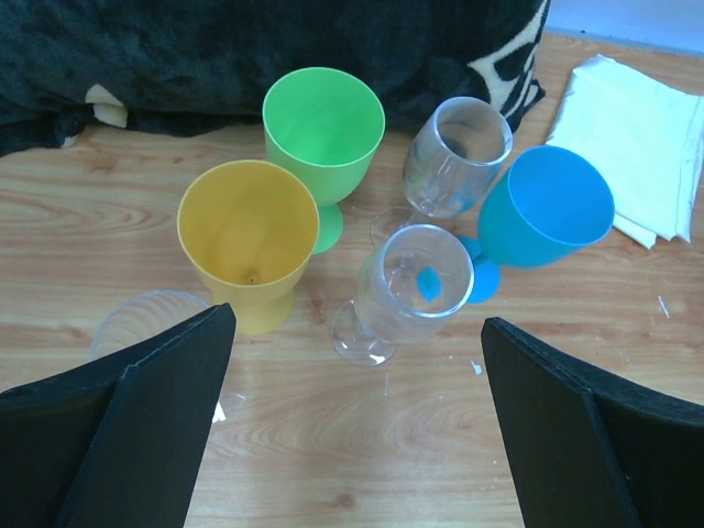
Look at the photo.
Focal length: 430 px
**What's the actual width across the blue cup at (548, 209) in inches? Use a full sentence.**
Measured across, the blue cup at (548, 209) comes to 3.9 inches.

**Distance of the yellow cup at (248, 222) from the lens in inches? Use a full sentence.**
Looking through the camera, the yellow cup at (248, 222) is about 12.7 inches away.

